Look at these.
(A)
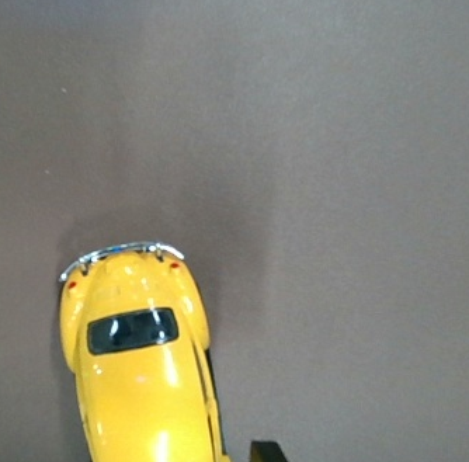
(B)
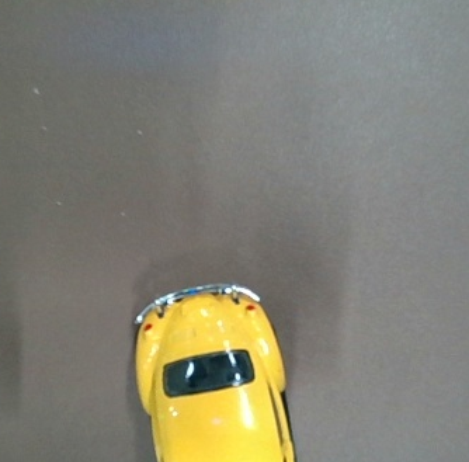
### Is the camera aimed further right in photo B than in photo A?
No.

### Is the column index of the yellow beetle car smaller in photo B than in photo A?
No.

